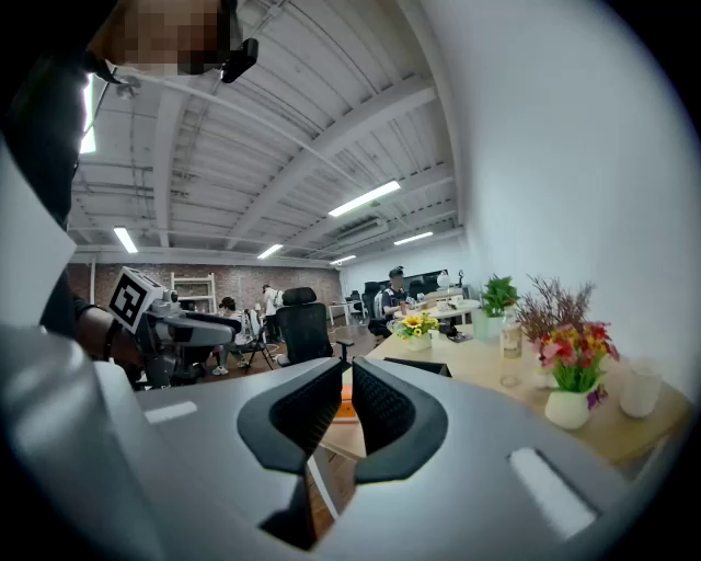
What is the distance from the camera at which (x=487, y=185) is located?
55.74 inches

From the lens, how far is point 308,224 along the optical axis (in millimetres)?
4119

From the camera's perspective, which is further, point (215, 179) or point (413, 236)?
point (413, 236)

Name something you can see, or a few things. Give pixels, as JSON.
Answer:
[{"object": "container", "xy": [416, 367]}]

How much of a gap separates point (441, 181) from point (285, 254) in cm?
474.1

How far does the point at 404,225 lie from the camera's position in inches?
185.98

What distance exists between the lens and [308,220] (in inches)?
155.88

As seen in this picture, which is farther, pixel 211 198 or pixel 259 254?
pixel 259 254

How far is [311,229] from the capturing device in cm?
425.3

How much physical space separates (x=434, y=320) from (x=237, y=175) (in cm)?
304.6

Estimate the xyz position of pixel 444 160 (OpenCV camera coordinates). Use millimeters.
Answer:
(1856, -2260, 2566)

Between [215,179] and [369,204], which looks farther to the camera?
[369,204]

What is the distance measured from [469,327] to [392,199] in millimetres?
3084

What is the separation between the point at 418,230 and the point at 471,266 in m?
2.032

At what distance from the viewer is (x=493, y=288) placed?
0.651 metres

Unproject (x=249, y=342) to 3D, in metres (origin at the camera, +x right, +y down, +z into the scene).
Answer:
(-1.636, 1.091, 2.326)

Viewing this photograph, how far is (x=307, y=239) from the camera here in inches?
172.08

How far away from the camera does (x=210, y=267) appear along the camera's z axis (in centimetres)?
378.0
